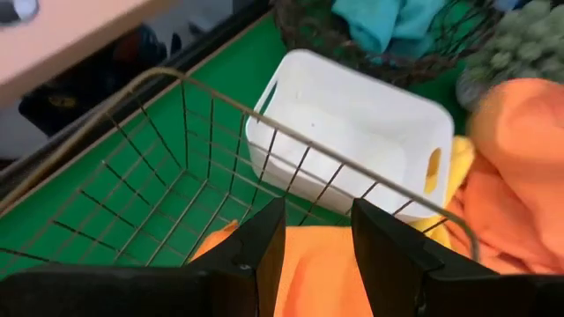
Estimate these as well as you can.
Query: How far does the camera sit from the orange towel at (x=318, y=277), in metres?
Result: 0.220 m
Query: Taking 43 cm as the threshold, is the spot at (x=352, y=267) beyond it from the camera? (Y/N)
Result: N
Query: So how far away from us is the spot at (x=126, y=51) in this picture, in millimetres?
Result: 387 mm
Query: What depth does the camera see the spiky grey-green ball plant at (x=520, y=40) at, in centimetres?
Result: 32.9 cm
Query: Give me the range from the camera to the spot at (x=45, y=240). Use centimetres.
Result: 27.4 cm
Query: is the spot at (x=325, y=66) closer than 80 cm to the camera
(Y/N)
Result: Y
